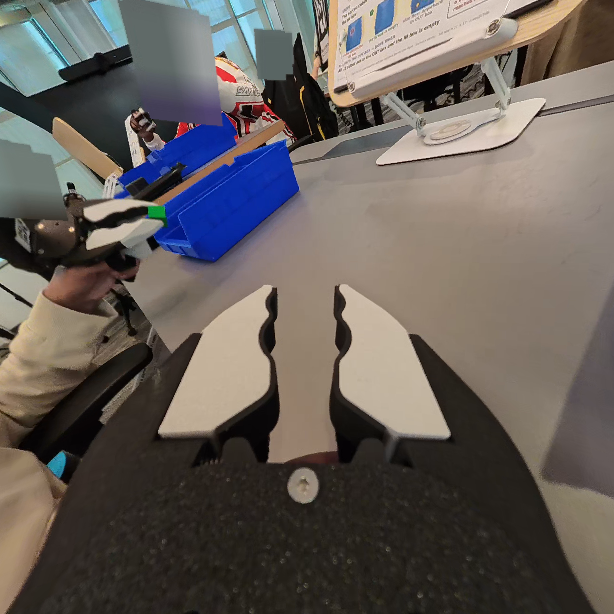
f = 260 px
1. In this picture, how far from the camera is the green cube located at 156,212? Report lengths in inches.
Around 13.5 in.
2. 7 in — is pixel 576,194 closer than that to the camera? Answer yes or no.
No.
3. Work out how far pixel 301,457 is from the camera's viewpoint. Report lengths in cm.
Around 17.4 cm.
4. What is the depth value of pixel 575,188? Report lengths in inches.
Around 9.7 in.
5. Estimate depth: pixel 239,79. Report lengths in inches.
Around 41.2 in.
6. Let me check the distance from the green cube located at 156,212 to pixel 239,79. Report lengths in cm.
Around 106.7 cm.
